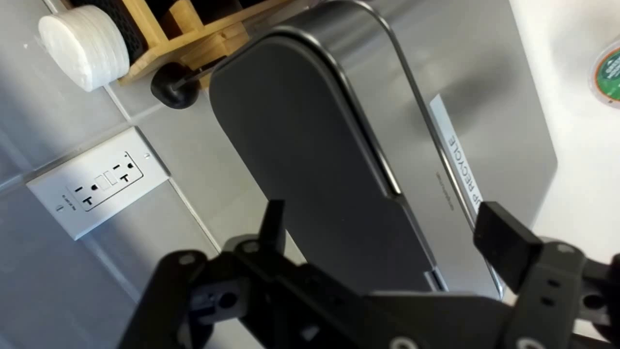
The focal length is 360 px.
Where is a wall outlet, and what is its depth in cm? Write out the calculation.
Pixel: (93, 185)
Edges: (80, 154), (118, 211)
Apparent size = √((118 − 80)² + (211 − 154)²) = 69 px
Actual size ≈ 6.8 cm
Distance from the camera = focal length × actual size / apparent size = 360 × 6.8 / 69 = 35.5 cm
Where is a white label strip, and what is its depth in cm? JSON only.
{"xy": [453, 148], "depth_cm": 21.1}
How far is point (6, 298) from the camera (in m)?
0.326
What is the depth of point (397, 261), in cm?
19.8
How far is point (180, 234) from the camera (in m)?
0.425
